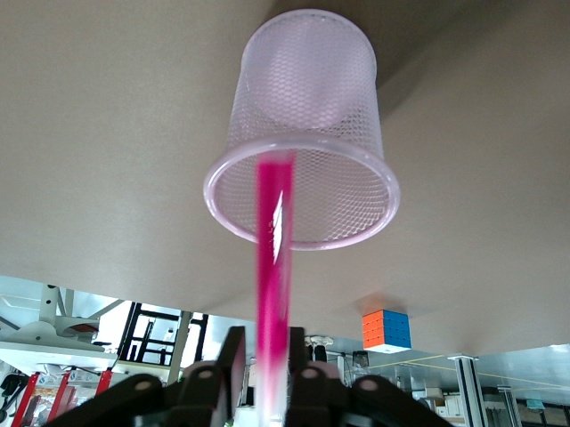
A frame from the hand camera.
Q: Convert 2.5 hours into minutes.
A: 2.5 hours is 150 minutes.
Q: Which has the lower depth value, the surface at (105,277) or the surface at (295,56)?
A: the surface at (295,56)
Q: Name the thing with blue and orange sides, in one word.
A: Cube
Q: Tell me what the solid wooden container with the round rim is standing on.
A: It's mesh, not solid wood.
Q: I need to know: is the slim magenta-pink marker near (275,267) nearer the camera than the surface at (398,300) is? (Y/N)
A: Y
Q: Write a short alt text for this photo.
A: A robot gripper holds a bright object at a mesh cup on a plain surface, with a colourful puzzle cube nearby.
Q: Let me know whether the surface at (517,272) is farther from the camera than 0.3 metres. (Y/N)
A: Y
